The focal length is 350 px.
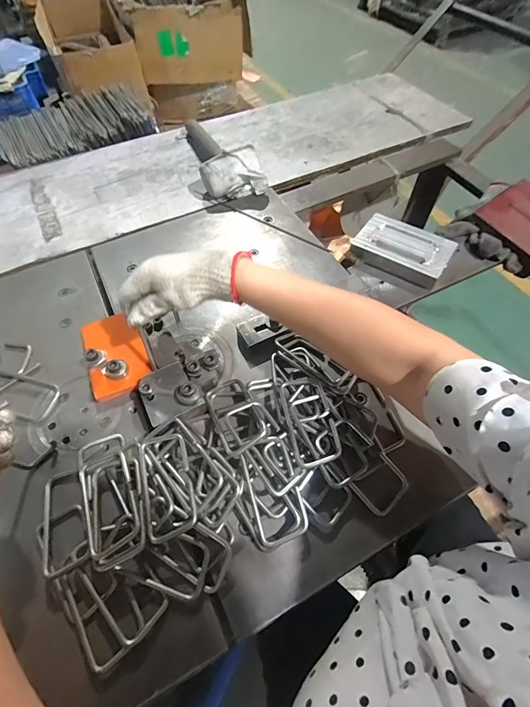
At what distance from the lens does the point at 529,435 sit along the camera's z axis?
0.231 meters

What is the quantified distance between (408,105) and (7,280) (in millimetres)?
1045

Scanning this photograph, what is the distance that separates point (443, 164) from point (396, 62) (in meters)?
0.843

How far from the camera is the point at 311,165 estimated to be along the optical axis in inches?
28.94

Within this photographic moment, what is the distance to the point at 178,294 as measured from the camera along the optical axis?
0.379 m

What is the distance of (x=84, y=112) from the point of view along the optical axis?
146.5 cm

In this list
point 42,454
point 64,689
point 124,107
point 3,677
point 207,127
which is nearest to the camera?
point 3,677

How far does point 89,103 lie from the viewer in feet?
4.902

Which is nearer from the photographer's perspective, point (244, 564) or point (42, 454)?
point (244, 564)

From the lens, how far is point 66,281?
0.557 metres

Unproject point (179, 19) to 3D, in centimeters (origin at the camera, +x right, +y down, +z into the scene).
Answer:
(-45.3, -177.1, 185.6)

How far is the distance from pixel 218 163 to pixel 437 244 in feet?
1.319

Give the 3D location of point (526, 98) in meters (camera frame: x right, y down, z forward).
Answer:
(0.895, -0.872, 1.195)

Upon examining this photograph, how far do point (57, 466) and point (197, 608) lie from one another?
220mm

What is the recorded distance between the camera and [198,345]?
496mm

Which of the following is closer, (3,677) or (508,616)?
(508,616)

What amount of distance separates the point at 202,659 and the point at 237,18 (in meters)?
2.788

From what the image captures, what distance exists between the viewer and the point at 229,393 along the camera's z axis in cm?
44.6

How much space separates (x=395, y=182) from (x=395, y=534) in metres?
0.691

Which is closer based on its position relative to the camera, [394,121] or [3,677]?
[3,677]

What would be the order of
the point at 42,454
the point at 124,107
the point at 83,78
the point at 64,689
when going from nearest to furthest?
1. the point at 64,689
2. the point at 42,454
3. the point at 124,107
4. the point at 83,78

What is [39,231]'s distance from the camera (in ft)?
2.055

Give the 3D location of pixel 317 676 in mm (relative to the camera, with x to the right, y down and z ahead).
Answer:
(46, 282, 306)
